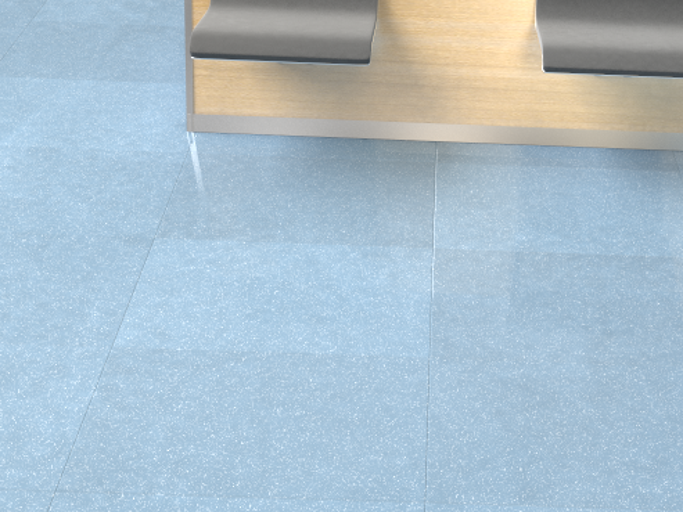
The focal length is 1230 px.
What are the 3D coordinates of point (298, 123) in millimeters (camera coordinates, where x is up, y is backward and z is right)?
(405, -3836, -128)

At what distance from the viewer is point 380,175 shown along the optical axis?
11.9 ft

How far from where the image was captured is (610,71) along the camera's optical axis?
3345 mm

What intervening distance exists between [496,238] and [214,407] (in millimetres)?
996

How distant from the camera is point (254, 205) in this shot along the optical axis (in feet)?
11.4

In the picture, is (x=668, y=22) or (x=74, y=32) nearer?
(x=668, y=22)

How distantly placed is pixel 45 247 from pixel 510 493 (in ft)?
4.84

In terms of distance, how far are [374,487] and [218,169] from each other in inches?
56.7

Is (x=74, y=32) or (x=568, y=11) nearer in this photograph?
(x=568, y=11)

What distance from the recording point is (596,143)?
377 cm

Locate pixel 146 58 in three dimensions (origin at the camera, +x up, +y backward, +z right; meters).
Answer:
(0.67, -4.35, -0.66)

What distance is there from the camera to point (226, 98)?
384cm

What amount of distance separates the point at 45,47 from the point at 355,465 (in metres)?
2.44

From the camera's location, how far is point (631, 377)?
2.79 meters

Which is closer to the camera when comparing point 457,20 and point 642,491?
point 642,491

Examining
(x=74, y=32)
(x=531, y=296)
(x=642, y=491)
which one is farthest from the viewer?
(x=74, y=32)

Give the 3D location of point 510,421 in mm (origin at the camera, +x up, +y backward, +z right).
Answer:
(-362, -2657, 370)

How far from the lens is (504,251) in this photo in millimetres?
3262

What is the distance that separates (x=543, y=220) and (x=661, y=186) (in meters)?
0.43

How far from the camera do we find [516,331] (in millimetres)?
2946

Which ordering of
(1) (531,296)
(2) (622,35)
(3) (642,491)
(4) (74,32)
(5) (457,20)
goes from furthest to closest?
1. (4) (74,32)
2. (5) (457,20)
3. (2) (622,35)
4. (1) (531,296)
5. (3) (642,491)

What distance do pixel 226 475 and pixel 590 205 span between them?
146 centimetres

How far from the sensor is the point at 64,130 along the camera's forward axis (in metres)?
3.87
